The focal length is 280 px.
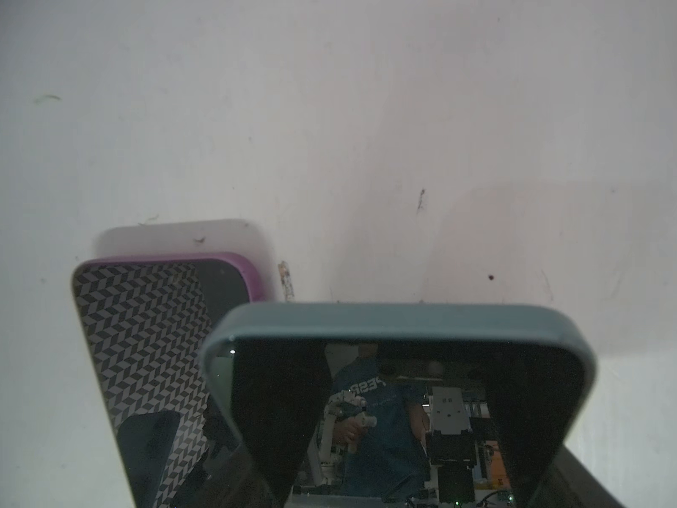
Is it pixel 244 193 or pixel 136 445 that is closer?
pixel 244 193

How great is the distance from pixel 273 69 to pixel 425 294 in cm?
9.1

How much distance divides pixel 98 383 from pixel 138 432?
0.025 meters

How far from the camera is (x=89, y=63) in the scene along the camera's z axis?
0.119 meters

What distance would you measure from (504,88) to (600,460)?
0.136 meters

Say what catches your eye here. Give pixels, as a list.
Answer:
- blue-cased phone [394,323]

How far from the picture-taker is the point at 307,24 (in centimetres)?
9.8

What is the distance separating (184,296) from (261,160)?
5.6 cm

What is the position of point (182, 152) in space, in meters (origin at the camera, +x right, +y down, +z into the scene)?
(-0.055, -0.034, 0.116)

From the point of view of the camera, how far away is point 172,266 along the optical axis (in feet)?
0.378

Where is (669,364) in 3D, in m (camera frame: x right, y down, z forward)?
(0.120, 0.037, 0.082)

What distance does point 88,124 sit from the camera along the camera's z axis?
0.123 meters

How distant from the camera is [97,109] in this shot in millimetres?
121

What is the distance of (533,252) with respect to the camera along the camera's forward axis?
0.090m

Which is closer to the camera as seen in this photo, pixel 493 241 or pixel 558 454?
pixel 558 454

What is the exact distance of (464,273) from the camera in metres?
0.097

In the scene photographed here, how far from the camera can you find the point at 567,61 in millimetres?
79

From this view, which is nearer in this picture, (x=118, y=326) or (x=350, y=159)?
(x=350, y=159)
